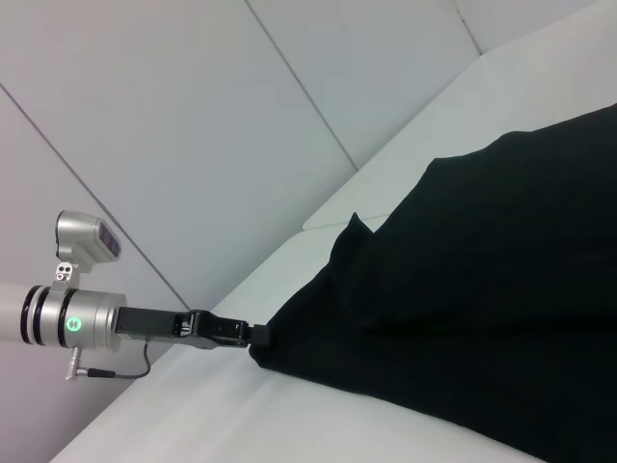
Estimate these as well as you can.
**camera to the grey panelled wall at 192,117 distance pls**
97.7 centimeters

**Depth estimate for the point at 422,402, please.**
40.3 centimeters

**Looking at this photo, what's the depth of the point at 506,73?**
102.8 centimeters

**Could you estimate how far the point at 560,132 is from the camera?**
65.8 centimeters

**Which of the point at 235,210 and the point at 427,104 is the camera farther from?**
the point at 427,104

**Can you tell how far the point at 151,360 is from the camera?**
93.4 centimeters

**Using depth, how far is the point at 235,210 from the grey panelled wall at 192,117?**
17.2 centimeters

